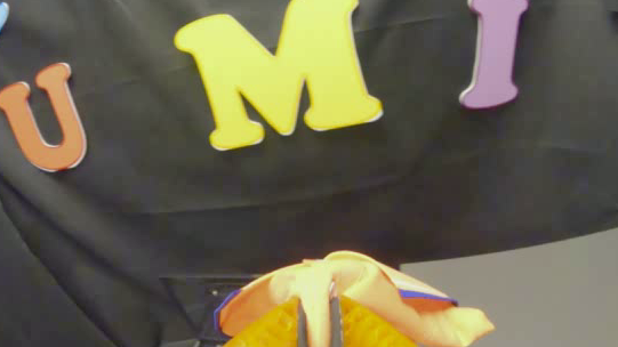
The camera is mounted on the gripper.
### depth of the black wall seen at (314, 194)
84.5cm

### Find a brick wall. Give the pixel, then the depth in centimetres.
not visible

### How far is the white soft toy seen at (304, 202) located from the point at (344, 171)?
not in the image

